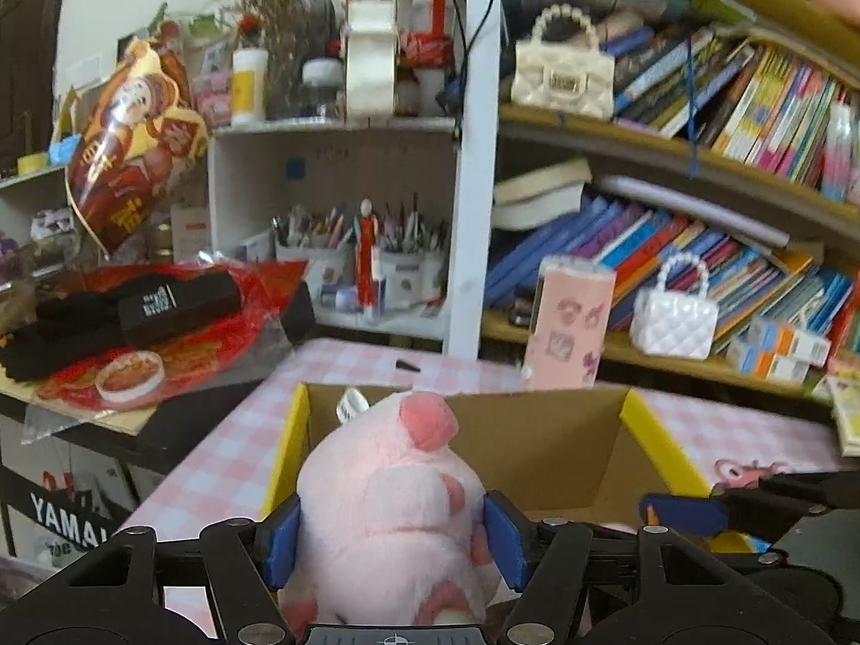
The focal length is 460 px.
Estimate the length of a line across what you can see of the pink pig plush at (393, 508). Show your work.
True size ≈ 5.1 cm
Opposite edges: (300, 514), (483, 504)
Apparent size = √((483 − 300)² + (514 − 504)²) = 183 px
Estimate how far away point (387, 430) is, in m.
0.129
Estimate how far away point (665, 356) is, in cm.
54.5
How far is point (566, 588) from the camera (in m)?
0.071
